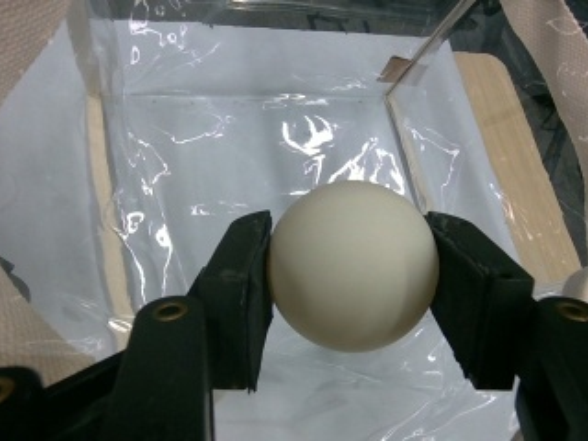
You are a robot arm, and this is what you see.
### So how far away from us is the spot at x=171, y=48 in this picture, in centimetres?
31.4 centimetres

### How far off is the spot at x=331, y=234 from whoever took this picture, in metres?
0.083 metres

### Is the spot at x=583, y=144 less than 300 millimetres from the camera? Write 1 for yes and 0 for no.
1

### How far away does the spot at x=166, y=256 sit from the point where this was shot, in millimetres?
269 millimetres

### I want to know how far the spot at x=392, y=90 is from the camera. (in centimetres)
34.9 centimetres

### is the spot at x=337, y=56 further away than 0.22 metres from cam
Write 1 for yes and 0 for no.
1

